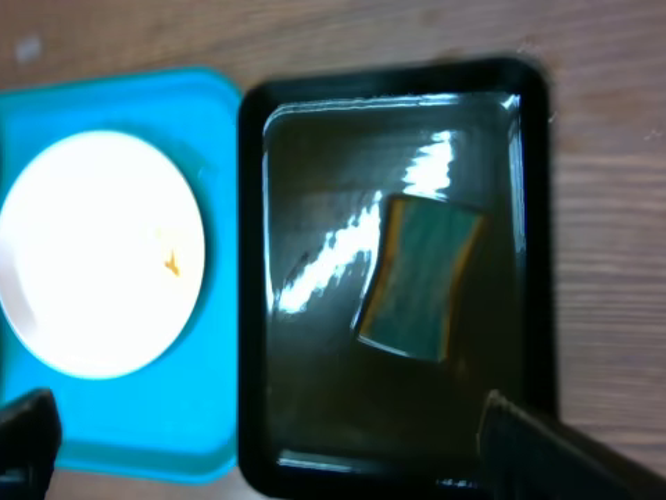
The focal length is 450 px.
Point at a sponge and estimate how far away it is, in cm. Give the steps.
Pixel: (418, 278)
Edge pixels: (397, 355), (438, 203)
Span in the image = √((438 - 397)² + (355 - 203)²) = 157 px
Physical span ≈ 10.4 cm
Depth = focal length · physical span / span in the image = 450 · 10.4 / 157 = 29.8 cm
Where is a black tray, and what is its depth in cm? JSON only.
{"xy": [253, 278], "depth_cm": 32.0}
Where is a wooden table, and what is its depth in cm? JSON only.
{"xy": [619, 40], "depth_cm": 27.6}
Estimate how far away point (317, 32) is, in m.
0.33
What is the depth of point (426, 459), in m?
0.29
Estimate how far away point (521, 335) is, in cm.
28.0
